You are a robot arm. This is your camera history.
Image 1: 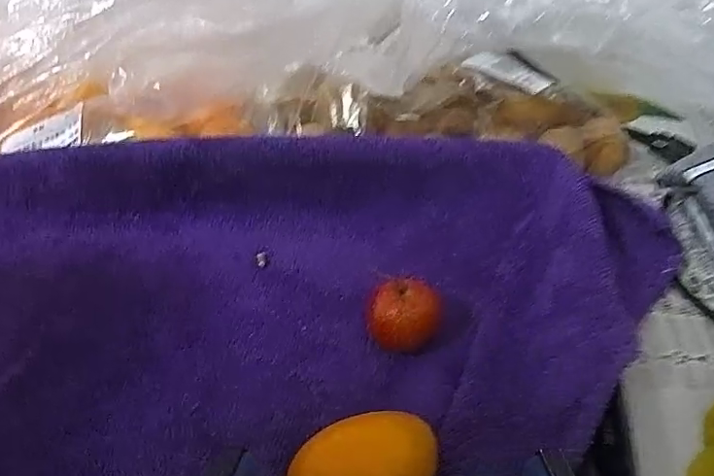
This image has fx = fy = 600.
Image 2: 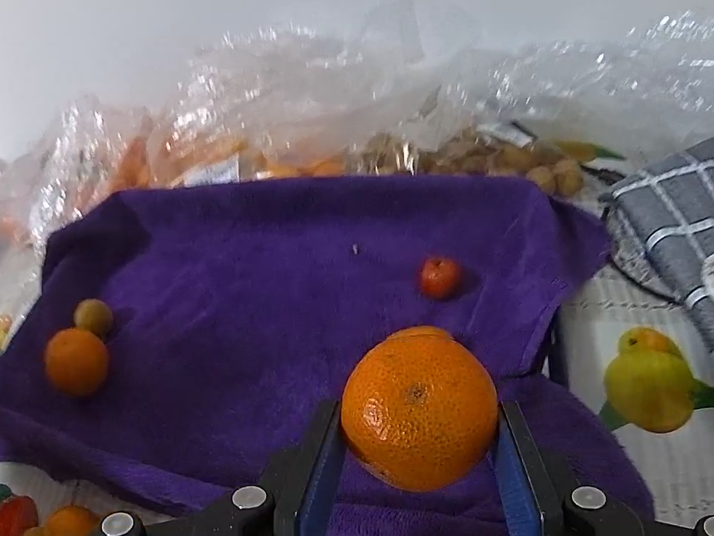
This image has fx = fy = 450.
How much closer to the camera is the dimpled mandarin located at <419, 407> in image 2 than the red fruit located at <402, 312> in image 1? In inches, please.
3.1 inches
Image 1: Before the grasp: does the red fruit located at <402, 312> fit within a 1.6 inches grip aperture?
Yep
